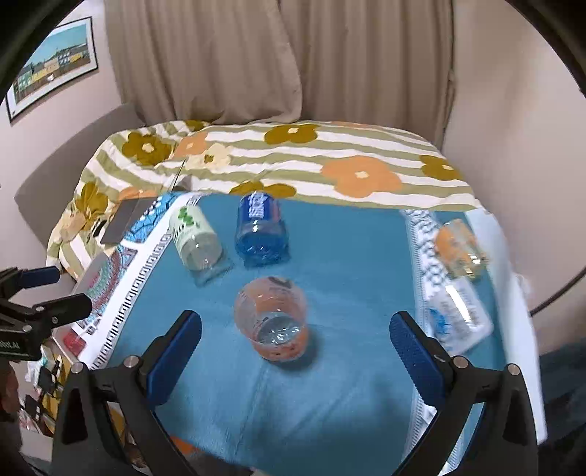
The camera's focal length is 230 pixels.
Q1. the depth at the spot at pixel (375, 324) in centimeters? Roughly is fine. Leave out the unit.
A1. 23

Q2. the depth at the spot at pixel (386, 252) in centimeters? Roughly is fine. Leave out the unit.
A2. 30

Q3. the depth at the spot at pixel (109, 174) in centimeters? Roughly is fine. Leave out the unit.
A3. 79

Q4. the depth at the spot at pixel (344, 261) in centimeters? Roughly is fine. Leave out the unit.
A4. 29

